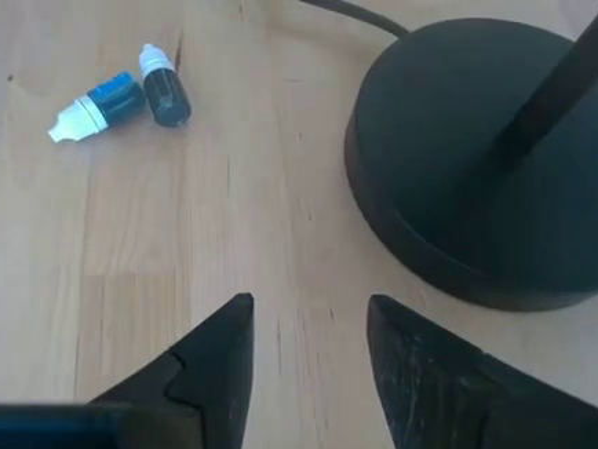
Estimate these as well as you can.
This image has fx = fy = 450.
Input: In the camera's frame, what displacement brings the white cap at pixel (80, 119) to where the small dark food coloring bottle at pixel (163, 87) is? Give left/right, up/down and forward/back.
Output: 3.8 cm to the right, 1.7 cm up and 0.5 cm forward
Input: With fingers that open to 3 cm, is the white cap at pixel (80, 119) too wide for the gripper to close around it? (Y/N)
Output: N
Input: Robot gripper fingers open to 4.2 cm: is the small dark food coloring bottle narrow enough to fit between them? (Y/N)
Output: Y
